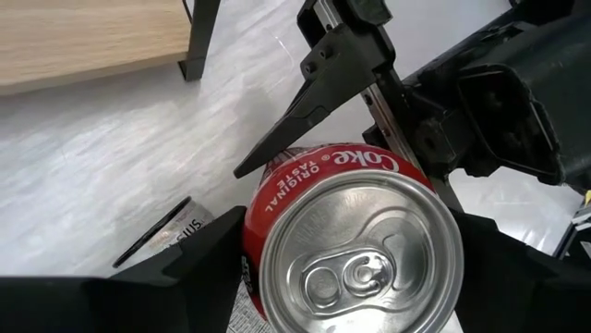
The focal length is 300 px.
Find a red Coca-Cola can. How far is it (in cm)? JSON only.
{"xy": [354, 257], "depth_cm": 8.1}
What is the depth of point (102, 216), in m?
0.190
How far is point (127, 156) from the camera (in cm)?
19.8
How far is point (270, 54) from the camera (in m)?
0.243
